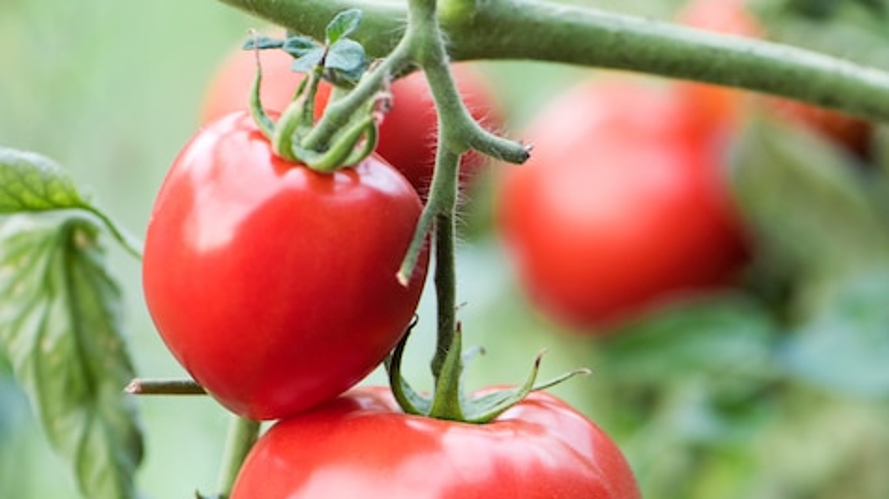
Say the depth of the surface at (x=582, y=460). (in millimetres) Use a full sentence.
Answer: Measured from the camera, the surface at (x=582, y=460) is 443 millimetres away.
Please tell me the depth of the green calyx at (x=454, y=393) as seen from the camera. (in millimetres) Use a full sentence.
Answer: The range from the camera to the green calyx at (x=454, y=393) is 449 millimetres.
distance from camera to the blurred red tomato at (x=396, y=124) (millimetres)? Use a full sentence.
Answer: The range from the camera to the blurred red tomato at (x=396, y=124) is 482 millimetres.
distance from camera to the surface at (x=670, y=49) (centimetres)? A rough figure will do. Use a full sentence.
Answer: The camera sees the surface at (x=670, y=49) at a depth of 48 centimetres.
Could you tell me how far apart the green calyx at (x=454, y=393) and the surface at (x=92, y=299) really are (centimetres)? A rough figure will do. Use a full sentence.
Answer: The green calyx at (x=454, y=393) and the surface at (x=92, y=299) are 9 centimetres apart.
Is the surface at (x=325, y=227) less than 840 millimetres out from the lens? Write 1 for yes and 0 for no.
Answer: 1
